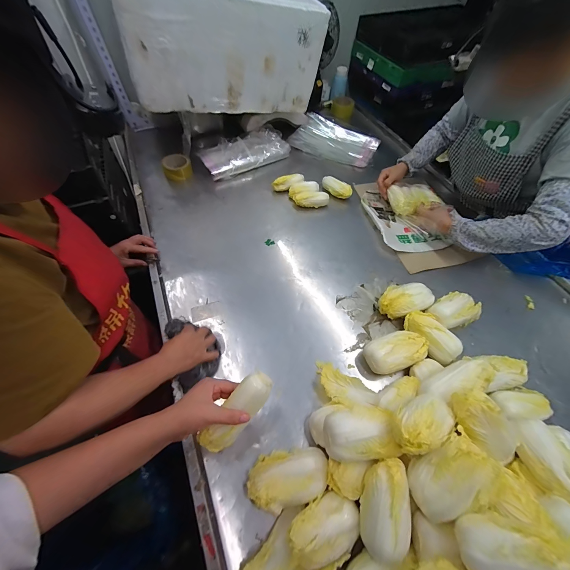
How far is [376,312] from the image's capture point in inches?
28.37

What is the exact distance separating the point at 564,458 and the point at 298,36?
1.205m

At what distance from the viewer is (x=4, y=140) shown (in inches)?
16.02

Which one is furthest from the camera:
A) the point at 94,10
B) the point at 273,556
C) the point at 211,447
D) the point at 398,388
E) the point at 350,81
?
the point at 350,81

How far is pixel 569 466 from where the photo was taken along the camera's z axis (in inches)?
17.70

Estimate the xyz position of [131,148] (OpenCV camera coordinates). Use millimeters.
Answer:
(-596, -528, 1051)

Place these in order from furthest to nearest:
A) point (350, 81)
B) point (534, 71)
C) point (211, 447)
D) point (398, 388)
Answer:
point (350, 81)
point (534, 71)
point (398, 388)
point (211, 447)

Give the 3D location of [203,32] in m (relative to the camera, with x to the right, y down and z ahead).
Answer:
(-0.218, -0.676, 0.724)

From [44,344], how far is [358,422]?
1.526 feet

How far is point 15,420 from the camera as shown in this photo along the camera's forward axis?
0.300 m

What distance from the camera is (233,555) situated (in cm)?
45.4

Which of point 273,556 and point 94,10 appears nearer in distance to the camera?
point 273,556

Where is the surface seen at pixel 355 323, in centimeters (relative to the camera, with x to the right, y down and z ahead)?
(18.2, 10.0, 70.2)

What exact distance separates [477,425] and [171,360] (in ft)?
1.777

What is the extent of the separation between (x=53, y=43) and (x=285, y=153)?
2.790ft

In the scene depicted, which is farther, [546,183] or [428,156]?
[428,156]

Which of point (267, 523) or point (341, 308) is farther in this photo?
point (341, 308)

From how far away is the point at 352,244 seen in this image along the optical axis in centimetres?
87.7

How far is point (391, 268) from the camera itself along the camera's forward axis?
31.82 inches

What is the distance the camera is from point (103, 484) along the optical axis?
1.126 feet

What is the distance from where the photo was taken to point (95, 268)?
48.1cm

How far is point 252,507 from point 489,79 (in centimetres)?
116.2

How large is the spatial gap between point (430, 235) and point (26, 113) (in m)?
1.005
